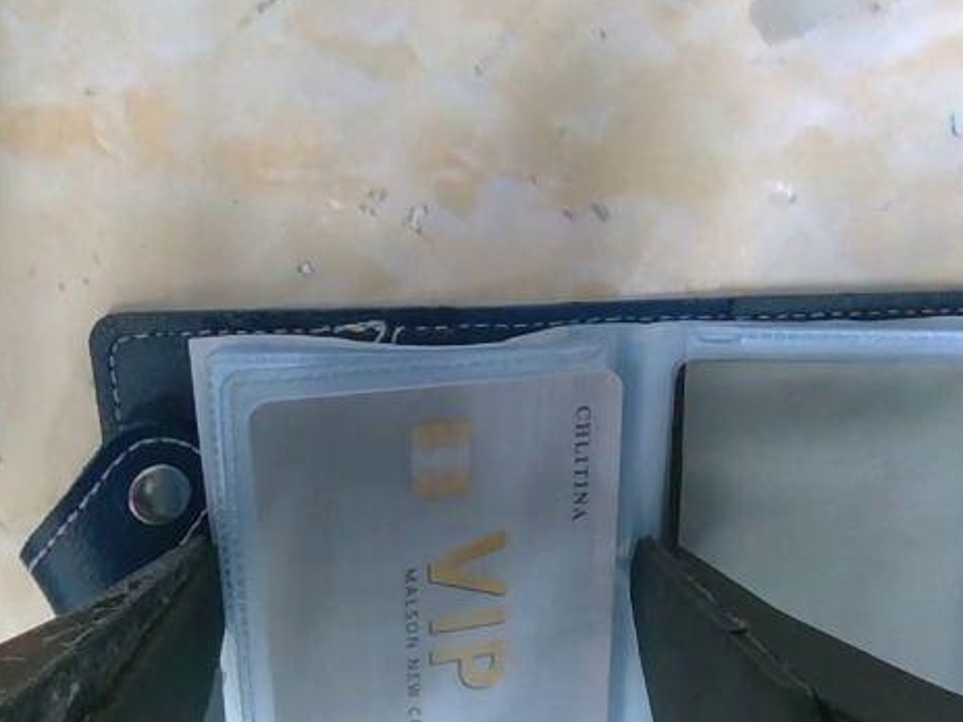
the card holder seen at x=406, y=329 offset left or right ... left by 0.4 cm
the card holder seen at x=406, y=329 depth from viewpoint ... 14.4 cm
viewer distance to the grey VIP credit card seen at x=427, y=631 ... 14.5 cm
